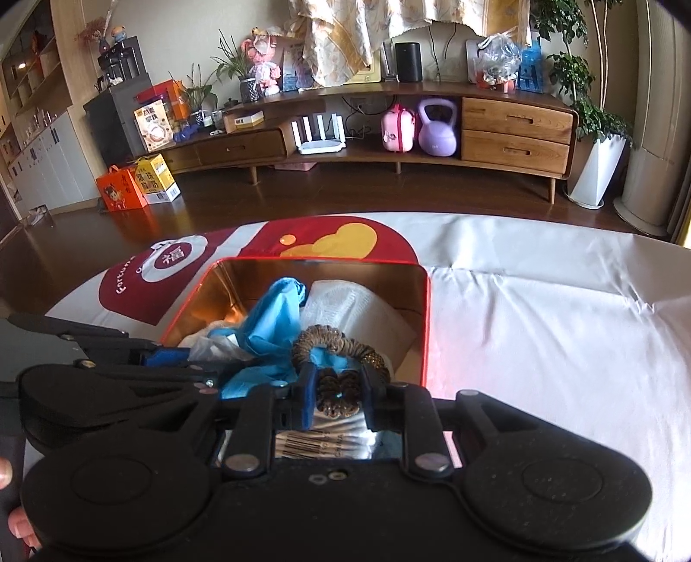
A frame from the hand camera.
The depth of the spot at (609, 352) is 204 mm.
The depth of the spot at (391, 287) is 242 mm.
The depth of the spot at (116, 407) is 84 mm.
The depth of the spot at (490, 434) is 63 mm.
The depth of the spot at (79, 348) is 117 mm.
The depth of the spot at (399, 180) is 1503 mm.
